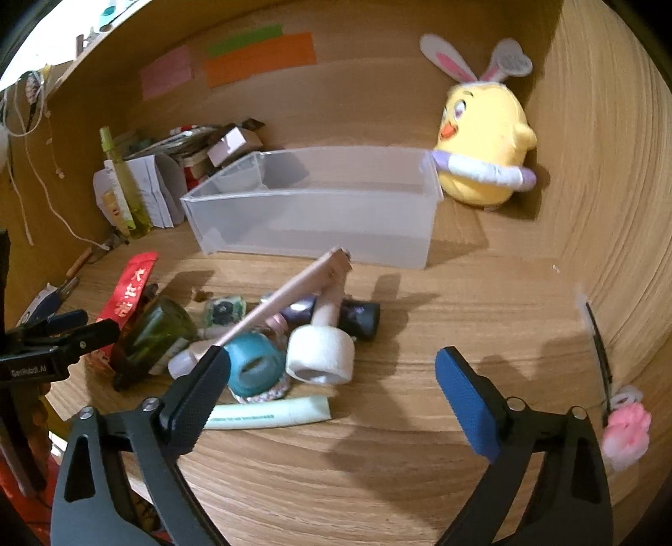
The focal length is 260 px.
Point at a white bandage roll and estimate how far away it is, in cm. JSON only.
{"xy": [320, 353], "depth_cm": 13.4}
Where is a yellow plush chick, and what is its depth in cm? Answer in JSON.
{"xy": [484, 122], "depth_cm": 22.1}
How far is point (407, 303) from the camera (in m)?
0.200
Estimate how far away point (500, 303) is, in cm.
18.5
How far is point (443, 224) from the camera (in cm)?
28.5
